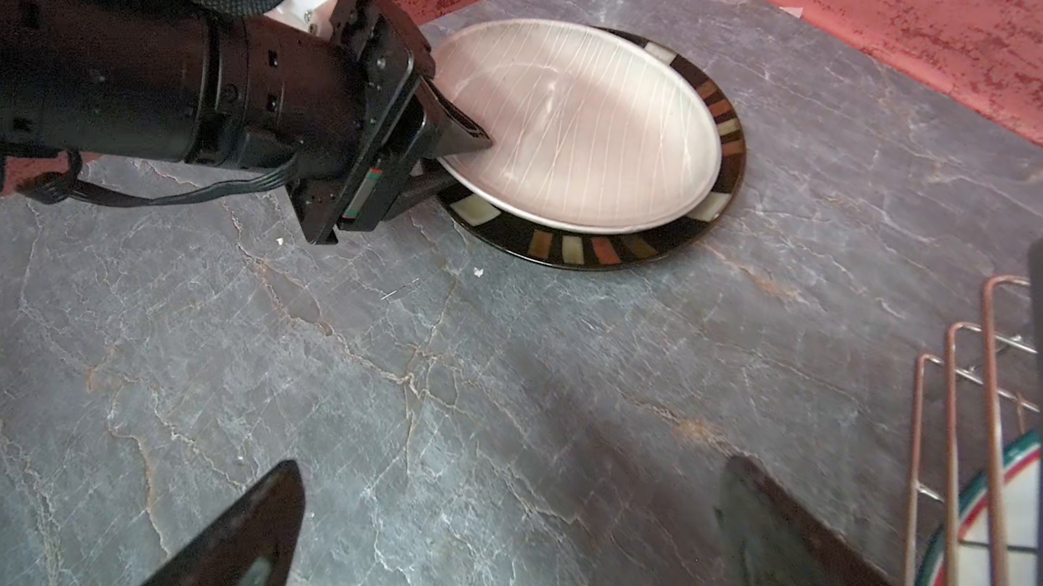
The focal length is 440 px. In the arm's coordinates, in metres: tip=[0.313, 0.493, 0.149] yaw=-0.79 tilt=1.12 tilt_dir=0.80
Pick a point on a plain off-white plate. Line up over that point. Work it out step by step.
Plain off-white plate: at (604, 156)
Where the gripper would land: (511, 542)
Offset right in the picture ≈ 0.065 m
Offset up in the picture ≈ 0.199 m
Picture right, in the arm's axes = (cos(yaw), sin(yaw)) = (cos(-0.79), sin(-0.79)) = (0.704, -0.710)
Picture up, in the arm's axes = (-sin(yaw), cos(yaw)) = (0.710, 0.704)
Move = offset right * picture right + offset up * picture up = 0.065 * (0.704, -0.710) + 0.199 * (0.710, 0.704) = (0.187, 0.094) m
Goal = tip + move = (0.313, 0.493) + (0.187, 0.094) = (0.500, 0.587) m
Distance to move = sqrt(0.187^2 + 0.094^2) = 0.209 m
Already lined up (within 0.02 m)? 0.209 >= 0.02, so no
